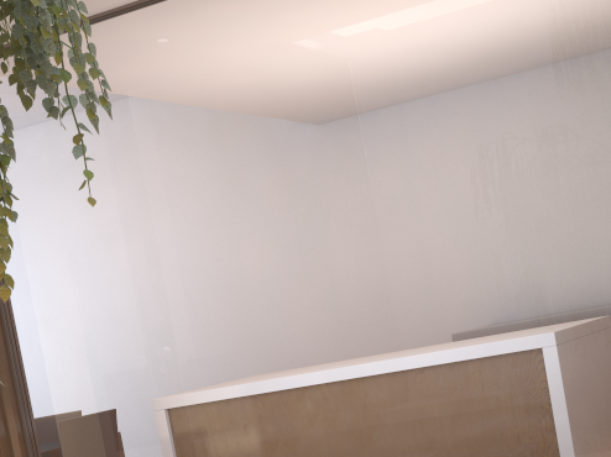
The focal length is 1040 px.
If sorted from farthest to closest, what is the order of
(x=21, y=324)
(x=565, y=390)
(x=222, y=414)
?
1. (x=21, y=324)
2. (x=222, y=414)
3. (x=565, y=390)

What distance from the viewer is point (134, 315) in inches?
194

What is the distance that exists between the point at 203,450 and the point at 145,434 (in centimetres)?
32

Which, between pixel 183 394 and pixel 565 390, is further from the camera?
pixel 183 394

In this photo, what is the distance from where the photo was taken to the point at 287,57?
4486mm

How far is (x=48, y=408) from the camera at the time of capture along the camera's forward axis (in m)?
5.22

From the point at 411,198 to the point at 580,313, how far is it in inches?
33.0

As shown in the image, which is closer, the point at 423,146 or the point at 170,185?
the point at 423,146

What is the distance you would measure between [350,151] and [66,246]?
1.51 meters

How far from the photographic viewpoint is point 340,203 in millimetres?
4360

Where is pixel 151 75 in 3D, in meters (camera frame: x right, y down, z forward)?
(-0.64, -0.64, 4.86)

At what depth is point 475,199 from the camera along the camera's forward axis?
403 centimetres

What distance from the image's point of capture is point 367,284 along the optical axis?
14.1 feet

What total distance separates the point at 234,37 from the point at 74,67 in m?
2.81

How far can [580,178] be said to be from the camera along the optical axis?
3799 mm

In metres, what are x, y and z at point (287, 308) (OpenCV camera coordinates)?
(-0.07, 0.33, 4.50)

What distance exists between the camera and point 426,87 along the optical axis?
13.6 feet

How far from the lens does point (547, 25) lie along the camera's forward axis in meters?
3.87

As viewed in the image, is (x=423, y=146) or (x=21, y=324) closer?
(x=423, y=146)

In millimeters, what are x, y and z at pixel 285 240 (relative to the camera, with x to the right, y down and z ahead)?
(-79, 52, 4507)

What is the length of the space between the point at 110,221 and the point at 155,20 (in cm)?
89

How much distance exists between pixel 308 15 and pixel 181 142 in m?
0.80

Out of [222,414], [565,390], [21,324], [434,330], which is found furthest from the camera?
[21,324]
